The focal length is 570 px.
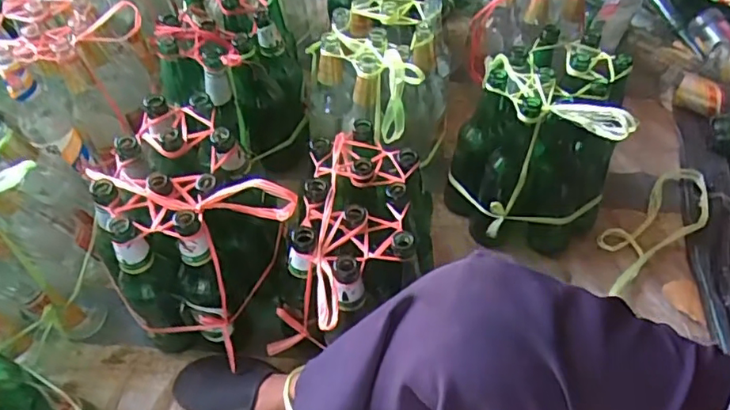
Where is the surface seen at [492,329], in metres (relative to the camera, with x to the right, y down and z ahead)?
(0.071, 0.070, 0.315)

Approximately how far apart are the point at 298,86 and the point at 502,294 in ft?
2.308

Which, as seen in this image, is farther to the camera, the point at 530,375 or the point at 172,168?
the point at 172,168

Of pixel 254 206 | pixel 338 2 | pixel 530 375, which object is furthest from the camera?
pixel 338 2

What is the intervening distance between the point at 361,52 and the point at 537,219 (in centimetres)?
36.7

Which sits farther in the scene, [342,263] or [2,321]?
[2,321]

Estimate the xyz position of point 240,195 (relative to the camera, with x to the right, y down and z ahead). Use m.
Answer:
(-0.141, -0.011, 0.639)

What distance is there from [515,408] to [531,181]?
0.570 m

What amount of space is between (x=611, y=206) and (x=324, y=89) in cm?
54.2

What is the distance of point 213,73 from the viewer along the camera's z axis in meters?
0.780

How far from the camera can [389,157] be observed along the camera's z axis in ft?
2.287

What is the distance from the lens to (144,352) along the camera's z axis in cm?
79.0

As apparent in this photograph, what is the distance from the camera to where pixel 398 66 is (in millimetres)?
789

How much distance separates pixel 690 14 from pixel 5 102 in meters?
1.327

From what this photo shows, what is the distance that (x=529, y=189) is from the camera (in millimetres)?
860

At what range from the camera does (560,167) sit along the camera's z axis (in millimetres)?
856

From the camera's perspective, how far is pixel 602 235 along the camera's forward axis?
3.097 feet

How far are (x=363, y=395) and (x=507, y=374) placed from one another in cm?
15.0

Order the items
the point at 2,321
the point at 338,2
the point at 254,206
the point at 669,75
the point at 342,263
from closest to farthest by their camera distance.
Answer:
the point at 342,263 < the point at 254,206 < the point at 2,321 < the point at 338,2 < the point at 669,75

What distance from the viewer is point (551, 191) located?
0.868 m

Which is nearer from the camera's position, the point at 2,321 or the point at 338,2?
the point at 2,321

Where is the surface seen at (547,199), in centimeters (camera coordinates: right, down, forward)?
(28.4, -0.8, 88.0)

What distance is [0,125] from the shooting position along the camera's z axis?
0.680 meters
